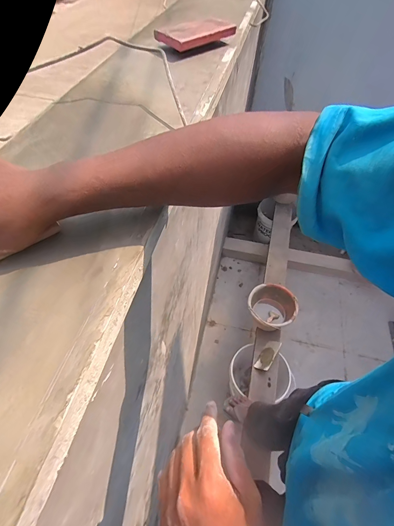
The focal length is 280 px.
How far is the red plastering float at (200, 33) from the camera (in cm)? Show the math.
Endpoints: (158, 42), (234, 23)
Physical span ≈ 15.7 cm
Span in the image = sqrt((234 - 158)^2 + (42 - 23)^2) = 78 px
Distance = focal length * physical span / span in the image = 280 * 15.7 / 78 = 56.4 cm
